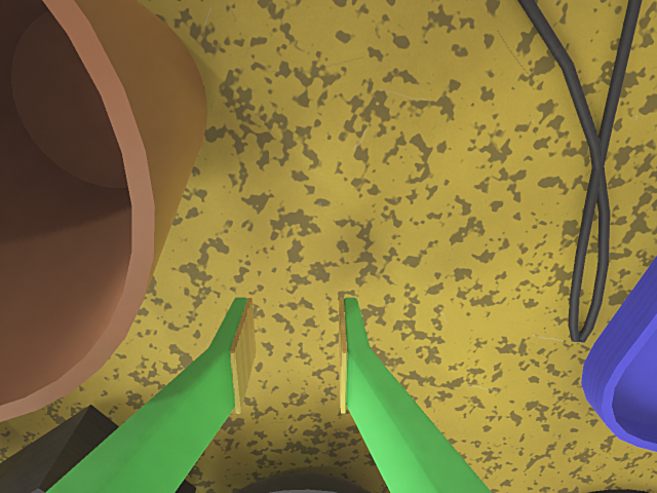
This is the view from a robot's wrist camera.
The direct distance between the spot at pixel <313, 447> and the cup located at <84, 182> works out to 148 millimetres.
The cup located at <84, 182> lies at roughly 143 millimetres from the camera.
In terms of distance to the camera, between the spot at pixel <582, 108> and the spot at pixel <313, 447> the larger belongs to the spot at pixel <313, 447>.
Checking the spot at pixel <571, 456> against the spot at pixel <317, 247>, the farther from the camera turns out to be the spot at pixel <571, 456>.
